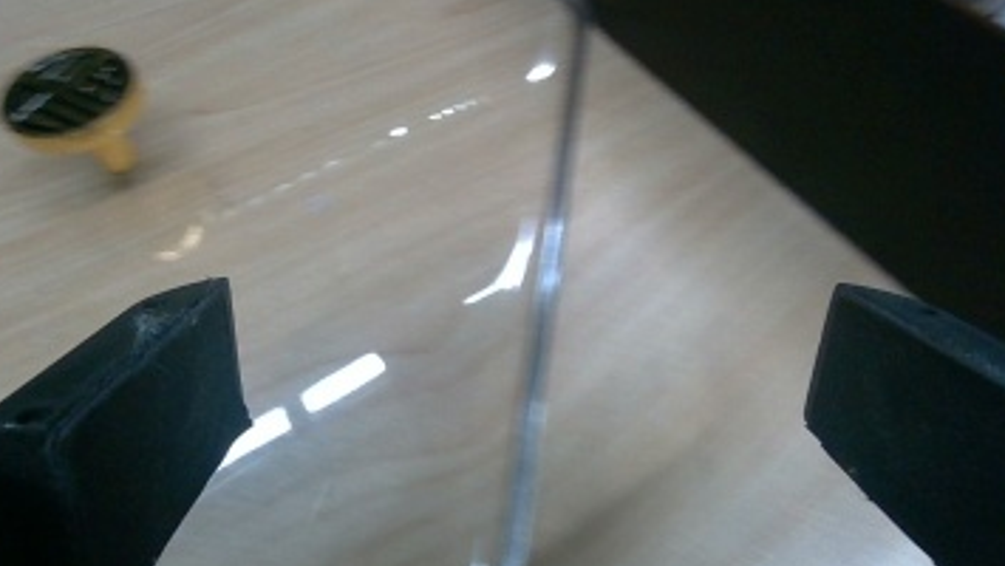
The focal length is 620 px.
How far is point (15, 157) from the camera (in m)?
0.18
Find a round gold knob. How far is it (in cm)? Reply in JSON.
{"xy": [72, 97], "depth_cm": 14.9}
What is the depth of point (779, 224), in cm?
16.5
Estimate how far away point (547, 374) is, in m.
0.14
